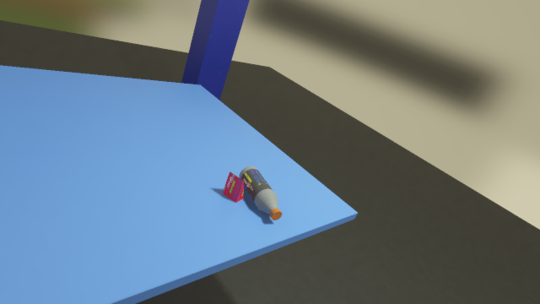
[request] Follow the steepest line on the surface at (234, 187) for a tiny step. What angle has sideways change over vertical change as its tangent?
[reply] Approx. 0 degrees.
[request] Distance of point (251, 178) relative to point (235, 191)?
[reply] Approx. 67 millimeters.
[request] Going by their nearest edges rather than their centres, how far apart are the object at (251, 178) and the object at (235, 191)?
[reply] Approx. 19 millimeters.
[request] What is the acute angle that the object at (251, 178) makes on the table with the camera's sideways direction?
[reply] Approx. 62 degrees.
